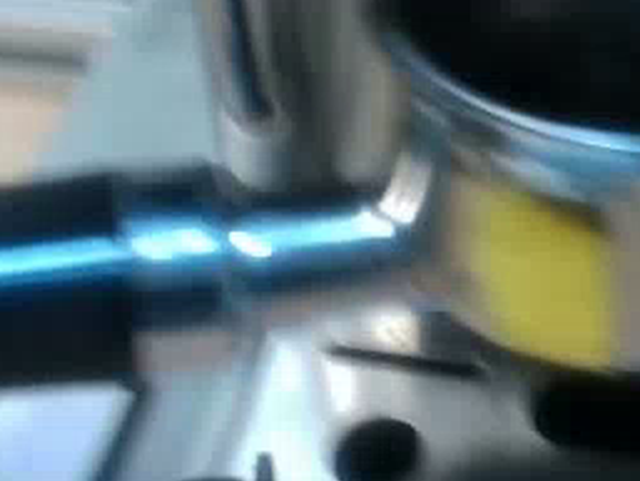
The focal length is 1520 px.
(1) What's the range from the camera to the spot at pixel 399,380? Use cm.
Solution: 31.6 cm
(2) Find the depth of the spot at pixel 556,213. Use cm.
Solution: 19.4 cm
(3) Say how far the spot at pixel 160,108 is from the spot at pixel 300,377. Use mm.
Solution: 104 mm
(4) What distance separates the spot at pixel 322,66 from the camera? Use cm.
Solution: 32.1 cm
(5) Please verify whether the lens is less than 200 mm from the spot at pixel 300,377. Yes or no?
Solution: No
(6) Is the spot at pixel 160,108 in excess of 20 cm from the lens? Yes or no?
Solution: Yes
